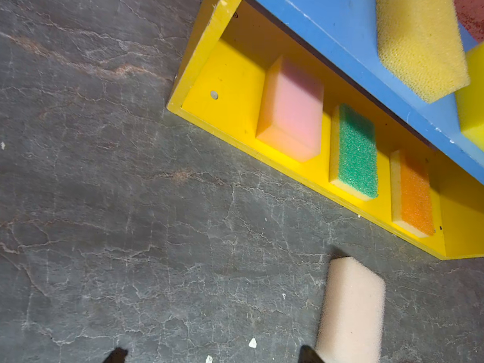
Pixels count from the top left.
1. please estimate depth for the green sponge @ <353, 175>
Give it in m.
0.341 m
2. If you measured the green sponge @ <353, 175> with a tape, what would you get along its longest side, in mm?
117 mm
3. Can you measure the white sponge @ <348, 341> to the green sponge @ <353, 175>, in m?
0.187 m
